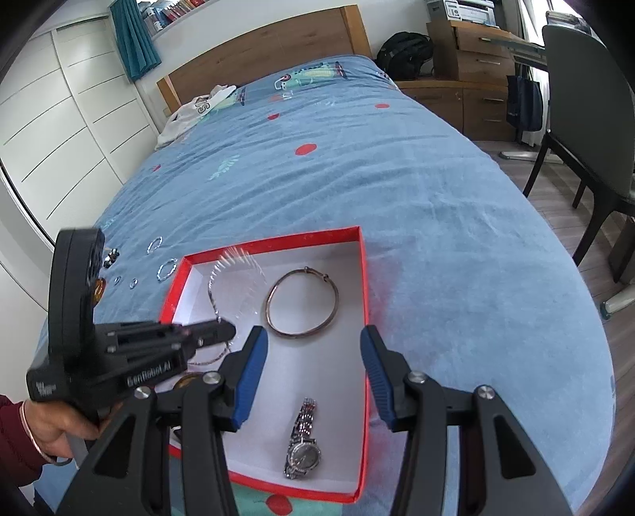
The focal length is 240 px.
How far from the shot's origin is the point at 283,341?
20.2cm

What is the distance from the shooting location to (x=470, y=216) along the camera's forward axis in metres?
0.22

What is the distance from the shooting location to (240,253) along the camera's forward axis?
0.797ft

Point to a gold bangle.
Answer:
(304, 304)

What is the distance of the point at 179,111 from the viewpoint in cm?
117.7

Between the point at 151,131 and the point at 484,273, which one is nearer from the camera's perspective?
the point at 484,273

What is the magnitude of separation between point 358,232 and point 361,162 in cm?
19.1

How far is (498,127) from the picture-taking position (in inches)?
41.58

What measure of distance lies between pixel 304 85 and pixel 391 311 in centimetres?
121.7

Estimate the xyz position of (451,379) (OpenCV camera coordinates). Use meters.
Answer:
(0.095, 0.077, 0.136)

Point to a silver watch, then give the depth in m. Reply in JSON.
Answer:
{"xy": [304, 441], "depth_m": 0.141}

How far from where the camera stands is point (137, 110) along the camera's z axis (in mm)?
1293

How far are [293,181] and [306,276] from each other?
0.19m

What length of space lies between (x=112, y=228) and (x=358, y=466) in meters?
0.80

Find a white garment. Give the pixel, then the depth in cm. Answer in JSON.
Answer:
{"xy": [199, 107], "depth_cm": 109.3}

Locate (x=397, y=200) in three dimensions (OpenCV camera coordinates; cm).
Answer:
(9.5, -7.6, 26.0)

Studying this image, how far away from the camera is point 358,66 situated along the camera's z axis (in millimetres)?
933

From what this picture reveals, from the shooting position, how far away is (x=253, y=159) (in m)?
0.47

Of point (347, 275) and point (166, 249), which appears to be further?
point (166, 249)

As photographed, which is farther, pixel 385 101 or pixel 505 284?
pixel 385 101
